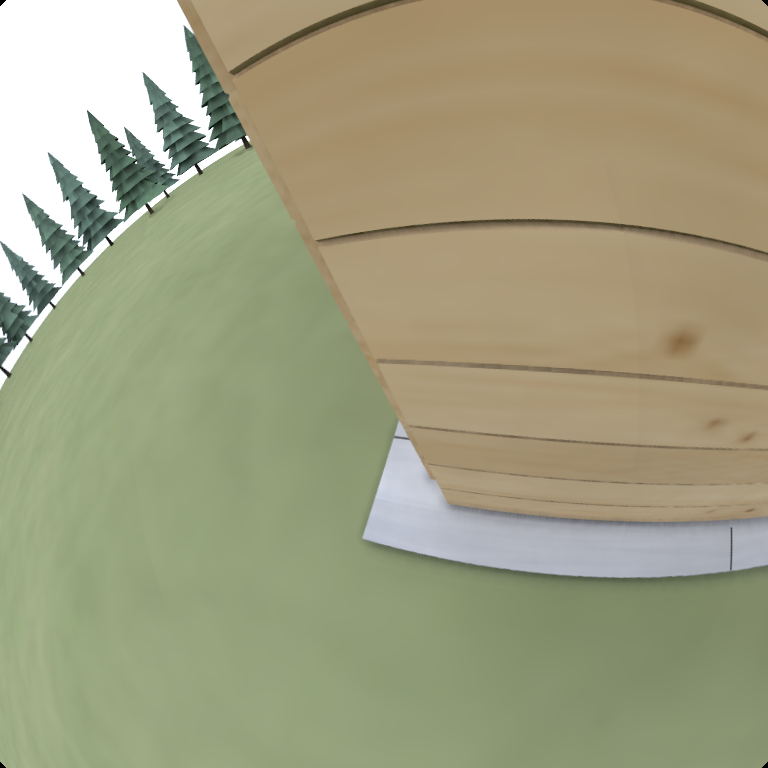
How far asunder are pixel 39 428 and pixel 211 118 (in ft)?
78.83

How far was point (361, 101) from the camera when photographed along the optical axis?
0.429 feet

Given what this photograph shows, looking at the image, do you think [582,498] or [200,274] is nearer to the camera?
[582,498]

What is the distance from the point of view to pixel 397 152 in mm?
155

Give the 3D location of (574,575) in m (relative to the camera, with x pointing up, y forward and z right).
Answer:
(-0.447, 0.575, 0.445)

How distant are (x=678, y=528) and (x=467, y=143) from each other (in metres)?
0.93

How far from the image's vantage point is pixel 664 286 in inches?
6.23

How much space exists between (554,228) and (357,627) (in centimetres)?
91.2

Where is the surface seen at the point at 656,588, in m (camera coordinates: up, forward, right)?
(-0.508, 0.487, 0.677)

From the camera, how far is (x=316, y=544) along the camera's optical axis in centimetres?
85.7

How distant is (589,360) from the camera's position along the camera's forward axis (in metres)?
0.24

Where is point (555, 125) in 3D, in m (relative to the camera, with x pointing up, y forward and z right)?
(0.132, 0.112, 0.088)

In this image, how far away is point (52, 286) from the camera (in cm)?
1531.8

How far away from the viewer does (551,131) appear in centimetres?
11.6

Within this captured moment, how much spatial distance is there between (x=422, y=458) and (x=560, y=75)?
2.319ft

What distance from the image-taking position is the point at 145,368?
1876 millimetres

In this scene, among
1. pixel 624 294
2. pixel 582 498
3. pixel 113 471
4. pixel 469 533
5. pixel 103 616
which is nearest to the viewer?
pixel 624 294

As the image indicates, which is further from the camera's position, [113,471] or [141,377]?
[141,377]

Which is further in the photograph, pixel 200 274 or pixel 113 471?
pixel 200 274

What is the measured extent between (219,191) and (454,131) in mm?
8440

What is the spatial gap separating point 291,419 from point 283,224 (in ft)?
6.97

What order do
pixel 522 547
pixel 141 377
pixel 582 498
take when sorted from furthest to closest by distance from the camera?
pixel 141 377 → pixel 522 547 → pixel 582 498

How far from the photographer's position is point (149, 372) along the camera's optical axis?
1814 millimetres
